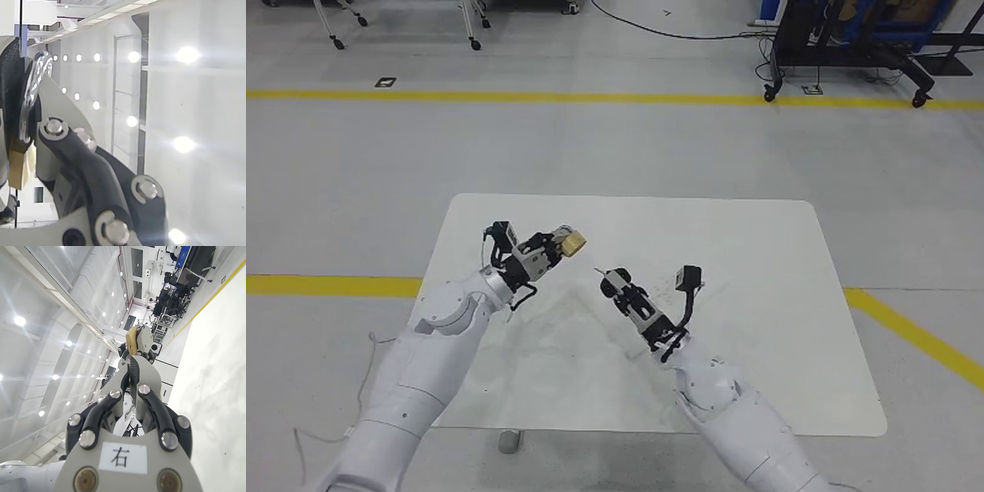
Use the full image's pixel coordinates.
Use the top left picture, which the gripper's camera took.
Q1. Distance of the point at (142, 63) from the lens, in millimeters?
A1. 7923

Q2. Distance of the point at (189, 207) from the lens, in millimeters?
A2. 7458

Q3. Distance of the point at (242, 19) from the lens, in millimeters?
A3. 6035

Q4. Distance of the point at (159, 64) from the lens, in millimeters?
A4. 7496

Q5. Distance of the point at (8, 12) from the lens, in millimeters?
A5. 2684

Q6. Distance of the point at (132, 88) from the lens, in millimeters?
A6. 8296

